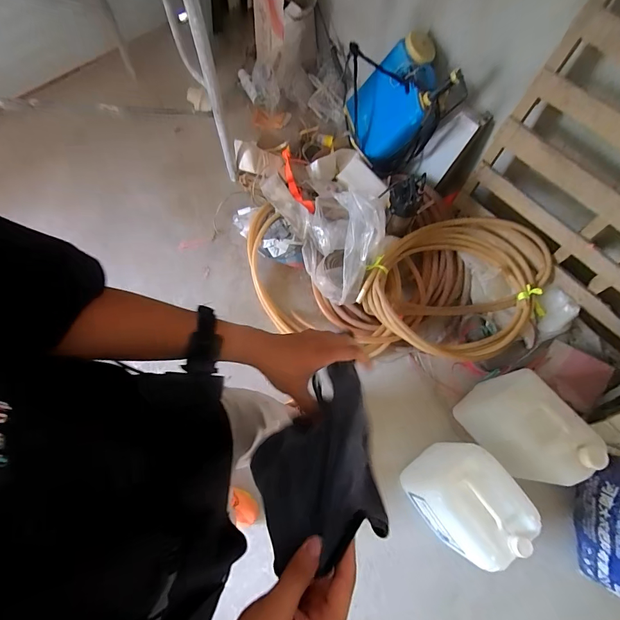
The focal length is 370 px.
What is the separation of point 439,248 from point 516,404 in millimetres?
731

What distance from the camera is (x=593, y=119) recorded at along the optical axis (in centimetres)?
117.4

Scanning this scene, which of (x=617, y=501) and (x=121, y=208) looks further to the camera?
(x=121, y=208)

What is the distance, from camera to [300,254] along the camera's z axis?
5.081 ft

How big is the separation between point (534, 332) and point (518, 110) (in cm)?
82.3

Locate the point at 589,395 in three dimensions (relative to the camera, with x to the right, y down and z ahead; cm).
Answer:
(108.8, 33.4, 142.6)

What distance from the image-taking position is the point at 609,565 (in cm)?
116.2

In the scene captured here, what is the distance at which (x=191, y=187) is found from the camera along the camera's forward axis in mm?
1803

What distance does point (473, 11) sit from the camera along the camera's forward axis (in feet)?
4.58

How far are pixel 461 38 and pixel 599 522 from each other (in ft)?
5.98

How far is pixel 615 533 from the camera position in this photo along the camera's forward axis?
1122mm

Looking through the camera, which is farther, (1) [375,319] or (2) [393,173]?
(2) [393,173]

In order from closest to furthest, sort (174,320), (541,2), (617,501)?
(174,320) < (617,501) < (541,2)

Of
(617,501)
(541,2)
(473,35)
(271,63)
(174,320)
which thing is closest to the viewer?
(174,320)

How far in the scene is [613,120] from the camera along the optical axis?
1144 mm

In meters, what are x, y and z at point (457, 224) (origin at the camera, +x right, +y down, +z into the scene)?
(0.629, -0.364, 1.557)

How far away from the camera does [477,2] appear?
53.87 inches

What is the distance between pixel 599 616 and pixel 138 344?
83.24 inches

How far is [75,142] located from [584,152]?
6.935 feet

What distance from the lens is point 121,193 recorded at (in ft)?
5.82

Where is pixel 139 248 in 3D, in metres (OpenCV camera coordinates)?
(-0.750, -0.270, 1.612)

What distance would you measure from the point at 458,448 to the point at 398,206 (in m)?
0.88

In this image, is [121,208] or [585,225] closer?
[585,225]
